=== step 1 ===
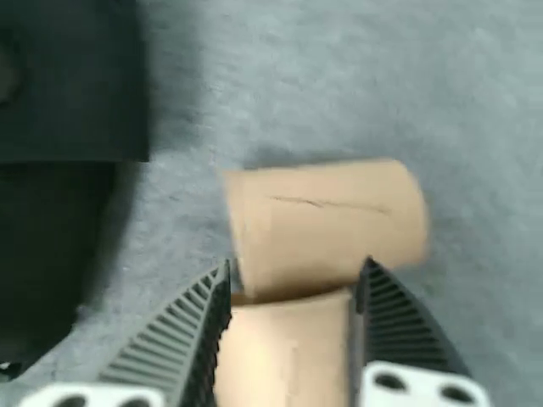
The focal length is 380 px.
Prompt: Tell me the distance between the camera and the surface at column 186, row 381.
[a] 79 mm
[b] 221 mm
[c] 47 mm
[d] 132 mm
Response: a

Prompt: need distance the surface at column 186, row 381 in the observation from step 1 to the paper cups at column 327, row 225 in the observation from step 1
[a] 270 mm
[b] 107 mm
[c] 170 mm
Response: b

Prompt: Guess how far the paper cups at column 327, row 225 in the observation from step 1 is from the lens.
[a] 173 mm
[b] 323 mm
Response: a

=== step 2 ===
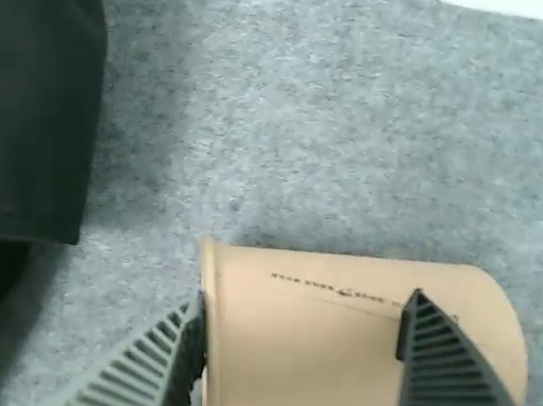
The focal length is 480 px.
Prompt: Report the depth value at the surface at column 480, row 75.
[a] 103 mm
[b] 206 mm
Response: b

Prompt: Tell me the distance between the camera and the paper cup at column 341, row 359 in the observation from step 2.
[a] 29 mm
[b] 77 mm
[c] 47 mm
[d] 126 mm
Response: d

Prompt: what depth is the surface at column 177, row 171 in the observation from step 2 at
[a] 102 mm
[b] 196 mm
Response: b

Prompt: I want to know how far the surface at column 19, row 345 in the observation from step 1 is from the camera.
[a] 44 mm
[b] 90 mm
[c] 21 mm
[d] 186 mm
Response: d

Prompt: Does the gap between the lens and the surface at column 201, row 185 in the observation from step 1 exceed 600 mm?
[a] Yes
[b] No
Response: b

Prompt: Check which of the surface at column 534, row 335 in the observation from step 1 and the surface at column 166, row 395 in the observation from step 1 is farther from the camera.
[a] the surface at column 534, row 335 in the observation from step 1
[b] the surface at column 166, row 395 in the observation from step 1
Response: a

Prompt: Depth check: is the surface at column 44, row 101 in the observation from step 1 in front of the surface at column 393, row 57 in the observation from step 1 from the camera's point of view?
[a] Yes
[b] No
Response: a

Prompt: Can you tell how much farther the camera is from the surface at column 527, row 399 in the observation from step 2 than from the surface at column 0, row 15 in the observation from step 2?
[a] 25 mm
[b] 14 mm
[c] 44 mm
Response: a

